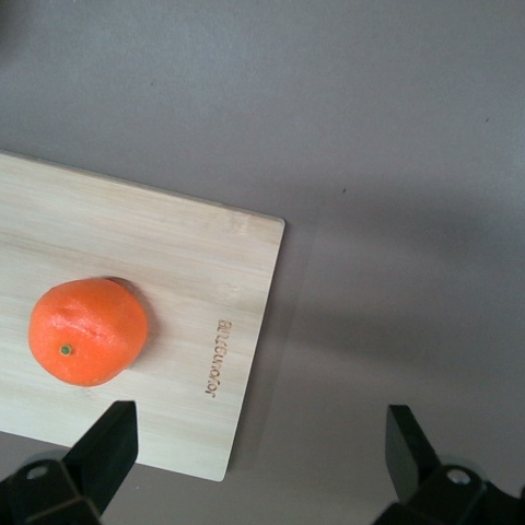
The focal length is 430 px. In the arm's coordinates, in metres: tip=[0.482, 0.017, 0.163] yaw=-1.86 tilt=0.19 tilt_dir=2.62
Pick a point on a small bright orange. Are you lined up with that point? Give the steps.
Small bright orange: pixel (88, 331)
Where the gripper would land: (284, 289)
Offset right in the picture ≈ -0.124 m
Offset up in the picture ≈ -0.008 m
Picture right, in the arm's axes = (cos(yaw), sin(yaw)) = (cos(-1.86), sin(-1.86)) = (-0.285, -0.958)
Picture up, in the arm's axes = (-sin(yaw), cos(yaw)) = (0.958, -0.285)
Move = offset right × picture right + offset up × picture up = -0.124 × (-0.285, -0.958) + (-0.008) × (0.958, -0.285) = (0.028, 0.121) m
Target = tip + move = (0.482, 0.017) + (0.028, 0.121) = (0.510, 0.138) m
Distance to move = √(0.028² + 0.121²) = 0.124 m
Lined up (within 0.02 m)? 0.124 ≥ 0.02, so no
